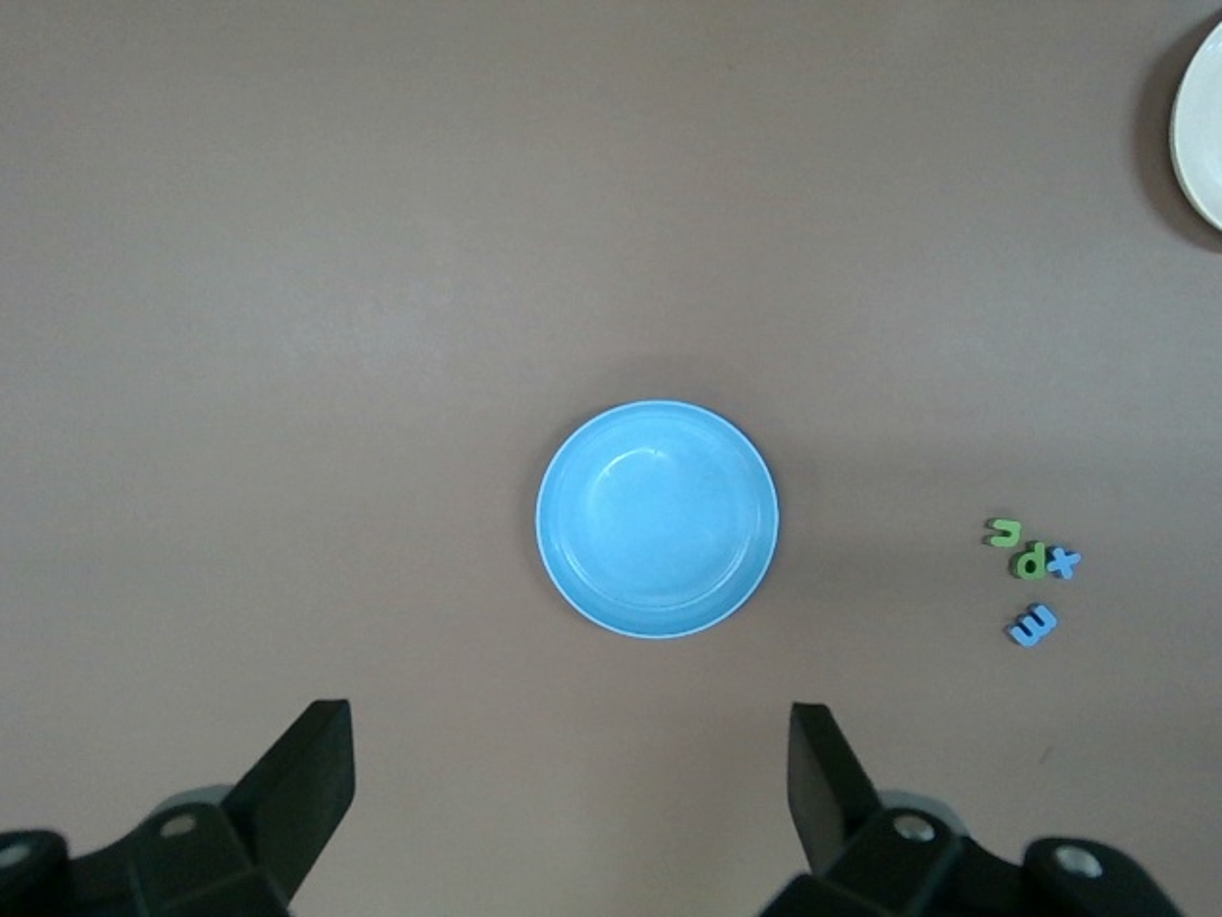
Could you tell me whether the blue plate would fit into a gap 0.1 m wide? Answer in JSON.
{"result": false}
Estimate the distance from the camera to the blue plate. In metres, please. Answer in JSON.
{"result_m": 0.632}
